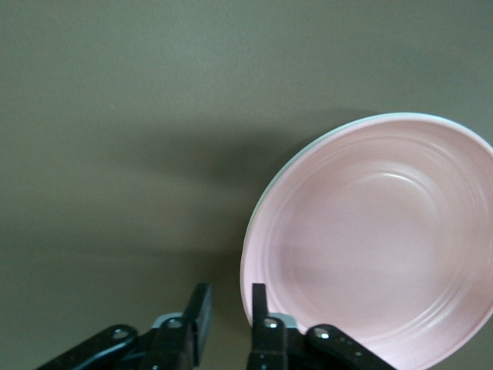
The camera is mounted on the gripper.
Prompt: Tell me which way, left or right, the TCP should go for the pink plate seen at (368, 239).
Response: Right.

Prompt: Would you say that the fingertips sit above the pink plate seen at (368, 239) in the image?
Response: No.

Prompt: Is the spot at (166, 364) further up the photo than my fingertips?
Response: No.

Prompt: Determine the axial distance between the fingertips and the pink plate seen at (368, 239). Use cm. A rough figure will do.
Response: 6 cm.

